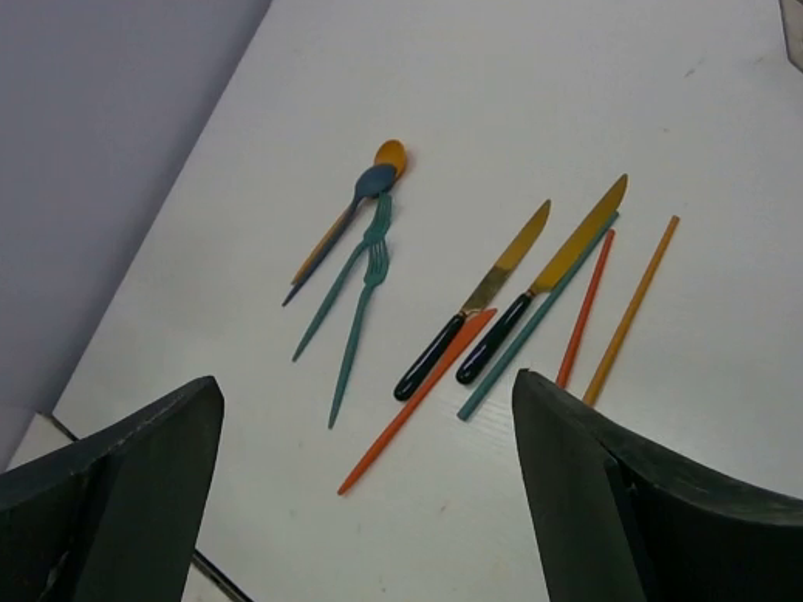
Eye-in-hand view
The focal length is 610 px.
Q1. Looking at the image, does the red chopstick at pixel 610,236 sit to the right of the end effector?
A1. yes

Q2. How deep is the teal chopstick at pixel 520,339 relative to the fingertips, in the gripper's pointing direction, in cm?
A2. About 18.4 cm.

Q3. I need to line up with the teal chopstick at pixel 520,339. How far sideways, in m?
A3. 0.102 m to the right, approximately.

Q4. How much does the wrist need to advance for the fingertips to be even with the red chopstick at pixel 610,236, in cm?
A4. Still 23.6 cm.

